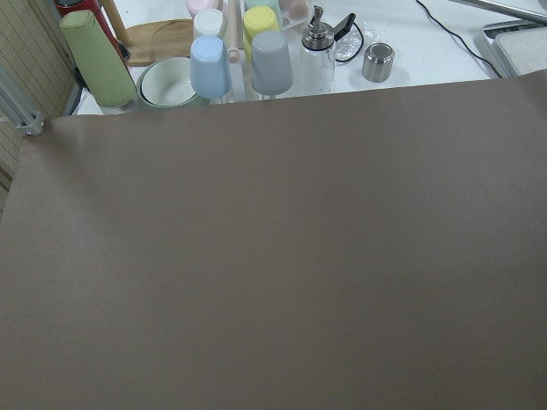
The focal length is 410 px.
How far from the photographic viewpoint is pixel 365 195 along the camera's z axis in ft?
1.868

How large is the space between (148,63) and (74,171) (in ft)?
1.187

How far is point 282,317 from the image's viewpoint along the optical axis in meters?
0.490

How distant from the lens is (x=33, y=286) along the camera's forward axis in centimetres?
52.9

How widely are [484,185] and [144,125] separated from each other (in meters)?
0.517

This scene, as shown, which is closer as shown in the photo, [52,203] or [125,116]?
[52,203]

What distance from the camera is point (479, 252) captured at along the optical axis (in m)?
0.517

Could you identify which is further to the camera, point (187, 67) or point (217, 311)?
point (187, 67)

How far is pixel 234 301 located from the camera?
503mm

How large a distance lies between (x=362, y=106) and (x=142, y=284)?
0.423 metres

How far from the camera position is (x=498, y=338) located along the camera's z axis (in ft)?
1.523

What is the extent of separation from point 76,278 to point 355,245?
1.200 ft

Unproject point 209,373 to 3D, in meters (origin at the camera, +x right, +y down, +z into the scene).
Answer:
(-0.073, 0.191, 0.463)

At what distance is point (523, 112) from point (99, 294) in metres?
0.663

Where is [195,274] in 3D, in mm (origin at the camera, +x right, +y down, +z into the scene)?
(-101, 89, 524)

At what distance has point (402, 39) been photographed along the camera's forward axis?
880 millimetres

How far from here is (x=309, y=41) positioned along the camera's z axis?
0.650m

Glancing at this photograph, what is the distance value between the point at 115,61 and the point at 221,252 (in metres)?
0.380

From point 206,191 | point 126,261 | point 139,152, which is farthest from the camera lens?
point 139,152

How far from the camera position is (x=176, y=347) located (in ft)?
1.573

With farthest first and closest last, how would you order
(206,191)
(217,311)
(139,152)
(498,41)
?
(498,41) > (139,152) > (206,191) > (217,311)

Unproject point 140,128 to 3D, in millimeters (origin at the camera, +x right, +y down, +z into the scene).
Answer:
(-213, -124, 657)

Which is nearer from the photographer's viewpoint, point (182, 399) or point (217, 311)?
point (182, 399)
